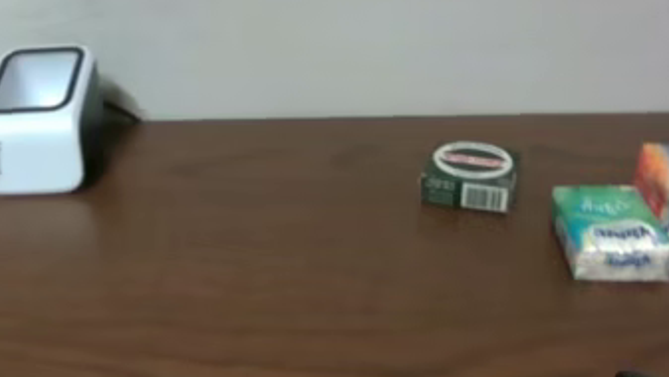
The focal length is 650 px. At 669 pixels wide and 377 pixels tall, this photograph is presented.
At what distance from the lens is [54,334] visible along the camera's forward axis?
0.35 m

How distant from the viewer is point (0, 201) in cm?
48.3

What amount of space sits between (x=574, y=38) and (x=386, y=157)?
0.655 ft

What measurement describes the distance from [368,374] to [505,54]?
0.36 m

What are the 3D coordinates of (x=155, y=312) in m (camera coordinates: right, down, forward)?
(-0.106, 0.074, 0.370)

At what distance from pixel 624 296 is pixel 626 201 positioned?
68mm

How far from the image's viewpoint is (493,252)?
42.6 cm

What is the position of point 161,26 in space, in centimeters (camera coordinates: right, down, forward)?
(-15.5, -14.5, 56.7)

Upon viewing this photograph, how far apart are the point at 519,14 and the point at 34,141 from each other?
0.41 m

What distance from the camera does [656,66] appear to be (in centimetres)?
60.4

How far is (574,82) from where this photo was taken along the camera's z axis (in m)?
0.61

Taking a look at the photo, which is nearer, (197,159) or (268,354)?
(268,354)

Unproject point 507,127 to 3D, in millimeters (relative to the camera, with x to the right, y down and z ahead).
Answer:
(150, -53, 592)

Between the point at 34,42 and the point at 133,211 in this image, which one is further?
the point at 34,42

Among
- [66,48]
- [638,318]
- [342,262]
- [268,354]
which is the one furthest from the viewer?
[66,48]

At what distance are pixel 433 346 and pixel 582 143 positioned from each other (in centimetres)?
28.8

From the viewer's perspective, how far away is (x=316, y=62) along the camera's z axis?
1.932 ft

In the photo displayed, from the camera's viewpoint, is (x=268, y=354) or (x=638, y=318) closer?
(x=268, y=354)

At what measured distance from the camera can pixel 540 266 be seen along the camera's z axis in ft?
1.35

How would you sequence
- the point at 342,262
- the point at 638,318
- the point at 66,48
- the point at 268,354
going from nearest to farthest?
the point at 268,354, the point at 638,318, the point at 342,262, the point at 66,48

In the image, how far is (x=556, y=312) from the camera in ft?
1.23

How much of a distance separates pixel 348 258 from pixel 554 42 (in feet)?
0.99

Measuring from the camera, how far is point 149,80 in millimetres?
592
